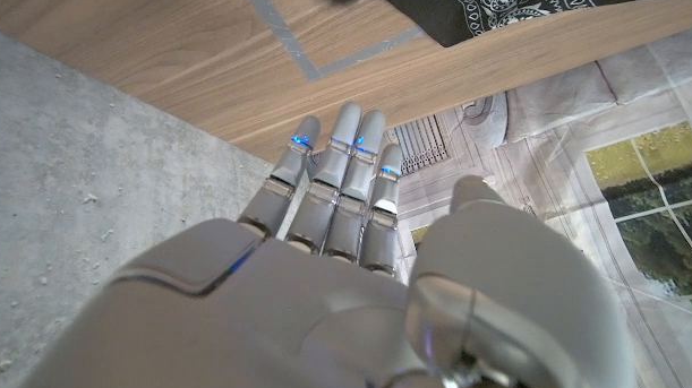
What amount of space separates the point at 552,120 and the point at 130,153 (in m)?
0.718

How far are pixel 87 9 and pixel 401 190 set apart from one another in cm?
53.2

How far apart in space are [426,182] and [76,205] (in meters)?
0.559

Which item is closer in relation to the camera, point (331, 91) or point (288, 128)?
point (331, 91)

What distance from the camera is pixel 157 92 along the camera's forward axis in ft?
1.128

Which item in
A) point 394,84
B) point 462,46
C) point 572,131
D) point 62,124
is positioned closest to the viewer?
point 62,124

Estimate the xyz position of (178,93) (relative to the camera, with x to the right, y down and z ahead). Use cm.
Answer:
(-23.0, -12.8, 35.3)

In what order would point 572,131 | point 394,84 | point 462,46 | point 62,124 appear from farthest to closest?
1. point 572,131
2. point 394,84
3. point 462,46
4. point 62,124

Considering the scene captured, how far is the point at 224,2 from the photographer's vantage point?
0.253 metres

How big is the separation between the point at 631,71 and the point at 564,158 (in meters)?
0.188

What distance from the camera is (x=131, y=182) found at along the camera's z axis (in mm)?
318

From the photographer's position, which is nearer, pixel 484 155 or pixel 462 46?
pixel 462 46

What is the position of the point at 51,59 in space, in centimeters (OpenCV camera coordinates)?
(-30.7, -13.0, 27.1)

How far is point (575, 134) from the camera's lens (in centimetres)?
48.6

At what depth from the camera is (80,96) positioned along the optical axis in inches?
11.36

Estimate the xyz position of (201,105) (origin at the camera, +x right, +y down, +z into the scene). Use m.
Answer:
(-0.218, -0.123, 0.386)

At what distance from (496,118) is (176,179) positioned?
0.615 meters

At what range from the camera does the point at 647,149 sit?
0.444m

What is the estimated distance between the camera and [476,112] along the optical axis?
558 millimetres

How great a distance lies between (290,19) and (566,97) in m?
0.549

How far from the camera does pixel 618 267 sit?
1.415 feet

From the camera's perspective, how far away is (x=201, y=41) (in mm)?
287
